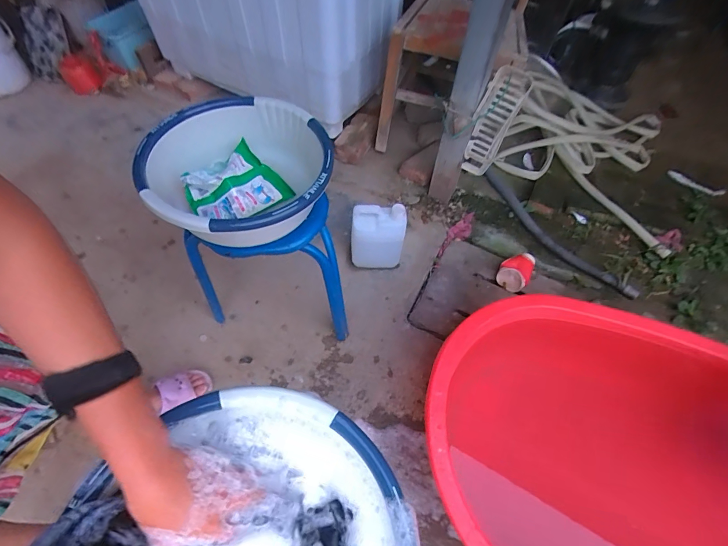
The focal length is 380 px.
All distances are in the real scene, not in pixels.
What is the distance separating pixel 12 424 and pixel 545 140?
5.479 feet

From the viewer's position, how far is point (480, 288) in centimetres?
120.7

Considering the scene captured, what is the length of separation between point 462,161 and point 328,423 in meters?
0.982

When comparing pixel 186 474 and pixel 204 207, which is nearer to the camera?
pixel 186 474

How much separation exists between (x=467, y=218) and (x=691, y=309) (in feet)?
2.432

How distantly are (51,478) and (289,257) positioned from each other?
2.631 ft

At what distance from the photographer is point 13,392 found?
22.28 inches

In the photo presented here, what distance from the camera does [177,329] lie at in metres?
1.111

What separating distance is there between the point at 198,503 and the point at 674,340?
1010 millimetres

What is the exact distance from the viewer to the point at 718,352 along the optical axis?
85.3cm

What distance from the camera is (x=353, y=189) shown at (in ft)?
4.675

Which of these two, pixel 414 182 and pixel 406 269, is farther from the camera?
pixel 414 182

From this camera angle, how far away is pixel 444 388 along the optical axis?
0.774m

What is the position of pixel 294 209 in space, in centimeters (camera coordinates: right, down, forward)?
(-12.1, -10.9, 65.4)

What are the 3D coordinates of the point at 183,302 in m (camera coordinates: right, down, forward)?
(-0.554, 0.092, 1.160)

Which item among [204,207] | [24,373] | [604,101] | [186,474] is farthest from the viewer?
[604,101]

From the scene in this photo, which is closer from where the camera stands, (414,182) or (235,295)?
(235,295)

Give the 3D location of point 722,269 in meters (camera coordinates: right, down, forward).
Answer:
(1.147, -0.010, 1.210)

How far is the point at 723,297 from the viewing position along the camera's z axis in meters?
1.179

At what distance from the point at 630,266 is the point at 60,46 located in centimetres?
257.9

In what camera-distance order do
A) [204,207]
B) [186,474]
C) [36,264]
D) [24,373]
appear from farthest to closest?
[204,207], [24,373], [186,474], [36,264]

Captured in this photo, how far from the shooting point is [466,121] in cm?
109.0

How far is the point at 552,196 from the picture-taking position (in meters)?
1.350
